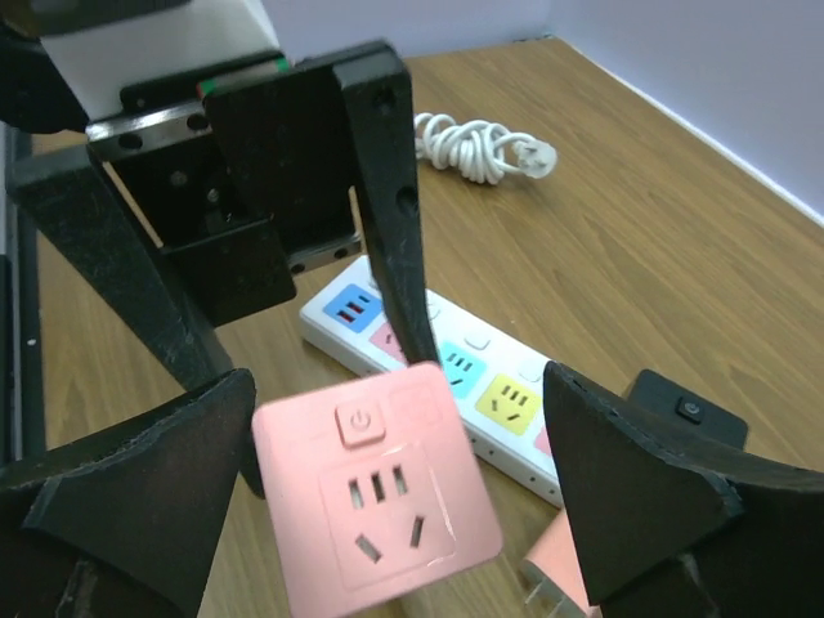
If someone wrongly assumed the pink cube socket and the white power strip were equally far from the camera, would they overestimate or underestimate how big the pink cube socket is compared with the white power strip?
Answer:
overestimate
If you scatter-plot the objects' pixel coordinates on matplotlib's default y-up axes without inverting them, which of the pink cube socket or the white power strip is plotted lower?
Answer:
the white power strip
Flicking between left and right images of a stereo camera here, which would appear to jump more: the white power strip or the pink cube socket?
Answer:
the pink cube socket
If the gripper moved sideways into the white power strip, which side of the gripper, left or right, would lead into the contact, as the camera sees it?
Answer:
right
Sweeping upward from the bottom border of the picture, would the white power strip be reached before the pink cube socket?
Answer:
no
